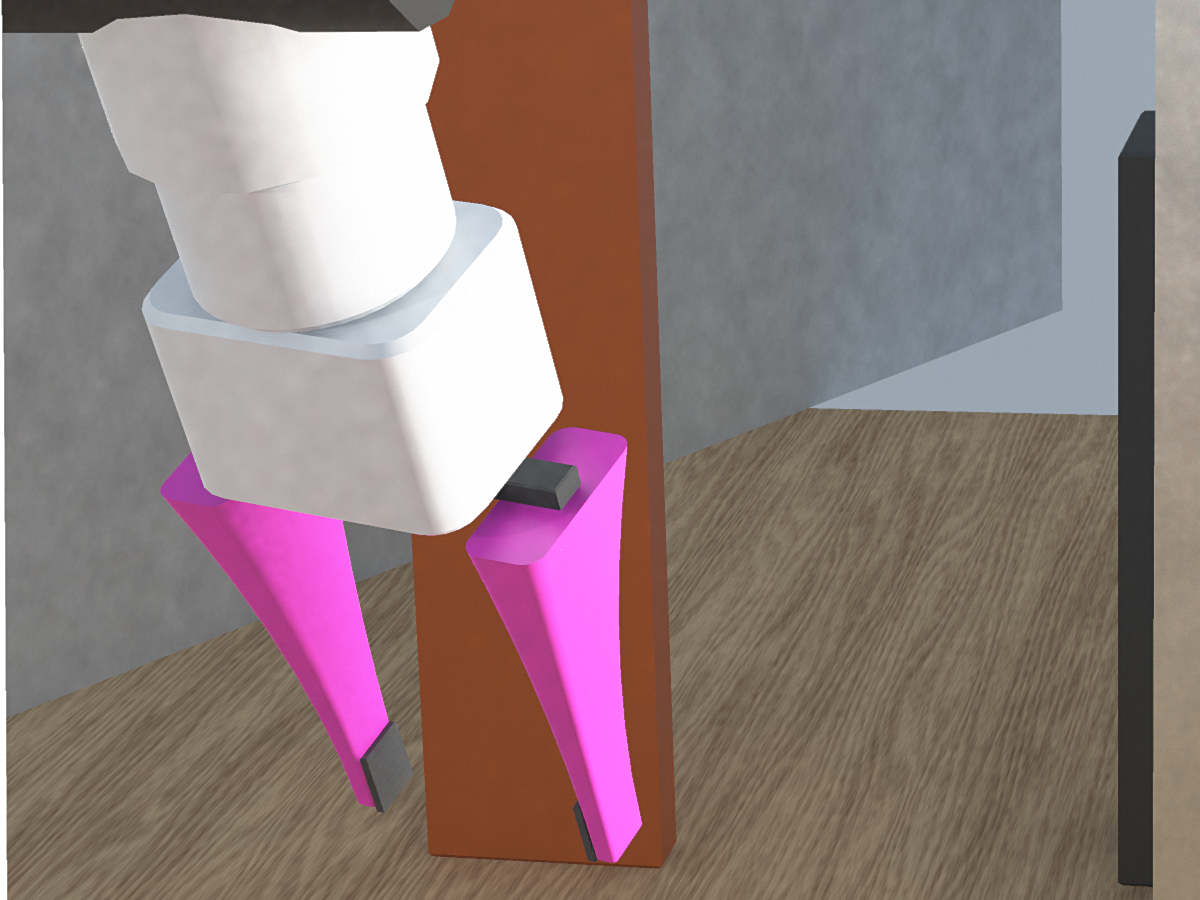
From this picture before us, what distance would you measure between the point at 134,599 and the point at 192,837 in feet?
1.783

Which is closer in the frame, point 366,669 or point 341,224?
point 341,224

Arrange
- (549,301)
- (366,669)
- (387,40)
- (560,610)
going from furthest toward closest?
(549,301) > (366,669) > (560,610) > (387,40)

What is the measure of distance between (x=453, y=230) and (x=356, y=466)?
0.178 feet

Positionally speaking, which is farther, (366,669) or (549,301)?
(549,301)

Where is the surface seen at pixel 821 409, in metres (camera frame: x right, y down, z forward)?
(0.305, -0.056, 4.867)

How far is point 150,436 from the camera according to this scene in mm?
3862

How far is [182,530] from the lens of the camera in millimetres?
3922

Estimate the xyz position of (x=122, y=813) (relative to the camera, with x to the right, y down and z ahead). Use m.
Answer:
(-0.467, 0.355, 3.458)

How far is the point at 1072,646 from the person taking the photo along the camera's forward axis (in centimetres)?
384.2

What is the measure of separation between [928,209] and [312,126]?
439.3cm

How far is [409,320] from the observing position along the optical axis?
28.87 inches

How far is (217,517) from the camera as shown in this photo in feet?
2.619

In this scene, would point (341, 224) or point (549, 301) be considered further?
point (549, 301)

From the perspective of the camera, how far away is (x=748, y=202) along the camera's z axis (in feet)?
15.417

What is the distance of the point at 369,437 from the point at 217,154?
0.075 meters

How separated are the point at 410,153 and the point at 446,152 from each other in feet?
7.908

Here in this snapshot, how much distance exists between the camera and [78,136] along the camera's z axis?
3.718 meters

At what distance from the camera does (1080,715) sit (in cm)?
362.7

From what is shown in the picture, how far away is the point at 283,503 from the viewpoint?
77.3 cm

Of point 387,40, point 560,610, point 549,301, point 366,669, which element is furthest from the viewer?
point 549,301

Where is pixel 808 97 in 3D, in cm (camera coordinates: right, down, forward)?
(28.2, -47.6, 477.8)

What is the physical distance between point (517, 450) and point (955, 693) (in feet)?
9.764
